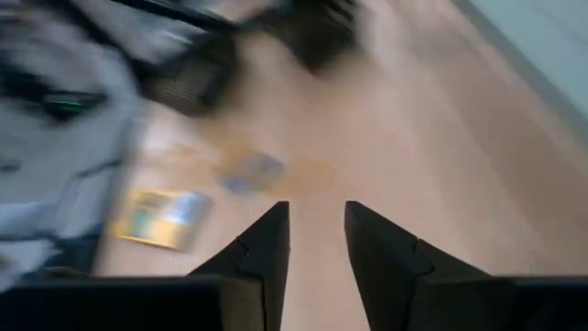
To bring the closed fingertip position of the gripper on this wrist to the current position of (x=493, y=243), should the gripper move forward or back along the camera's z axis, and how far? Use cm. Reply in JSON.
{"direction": "forward", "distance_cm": 11.9}

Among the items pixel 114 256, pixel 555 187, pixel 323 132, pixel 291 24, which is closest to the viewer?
pixel 555 187

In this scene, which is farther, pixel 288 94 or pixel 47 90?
pixel 47 90

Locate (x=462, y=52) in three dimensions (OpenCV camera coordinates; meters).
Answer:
(0.199, -0.131, 0.347)

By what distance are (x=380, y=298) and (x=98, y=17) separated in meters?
0.644

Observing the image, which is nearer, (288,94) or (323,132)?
(323,132)

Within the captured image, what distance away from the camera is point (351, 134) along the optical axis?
1.133 ft

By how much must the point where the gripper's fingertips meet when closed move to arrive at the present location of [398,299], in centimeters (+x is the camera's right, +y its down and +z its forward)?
(1.3, 1.2, -4.3)

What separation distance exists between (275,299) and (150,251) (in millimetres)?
355

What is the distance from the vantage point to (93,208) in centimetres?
48.1

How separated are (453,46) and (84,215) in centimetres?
59.0

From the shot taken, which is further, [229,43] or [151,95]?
[151,95]

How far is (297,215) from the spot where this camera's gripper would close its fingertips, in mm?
208

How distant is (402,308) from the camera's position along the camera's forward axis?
0.210 feet

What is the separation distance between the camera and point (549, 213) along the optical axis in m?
0.224

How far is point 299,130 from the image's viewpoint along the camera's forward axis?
38.4cm

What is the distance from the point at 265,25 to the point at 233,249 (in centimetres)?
58.4

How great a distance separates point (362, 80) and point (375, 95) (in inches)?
1.42

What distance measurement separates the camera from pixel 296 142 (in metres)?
0.374

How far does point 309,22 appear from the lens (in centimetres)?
45.1

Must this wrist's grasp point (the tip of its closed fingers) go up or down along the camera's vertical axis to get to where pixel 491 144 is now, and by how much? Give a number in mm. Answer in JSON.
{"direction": "up", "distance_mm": 37}

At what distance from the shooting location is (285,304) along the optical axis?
0.873ft

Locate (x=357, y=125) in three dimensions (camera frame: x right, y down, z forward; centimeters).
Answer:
(7.6, -4.6, 35.0)

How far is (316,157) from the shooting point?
0.348 meters

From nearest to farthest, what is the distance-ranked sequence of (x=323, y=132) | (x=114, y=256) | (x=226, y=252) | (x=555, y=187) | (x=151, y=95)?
1. (x=226, y=252)
2. (x=555, y=187)
3. (x=323, y=132)
4. (x=114, y=256)
5. (x=151, y=95)

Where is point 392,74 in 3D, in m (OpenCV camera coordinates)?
(0.125, -0.113, 0.374)

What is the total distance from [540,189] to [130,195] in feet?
1.632
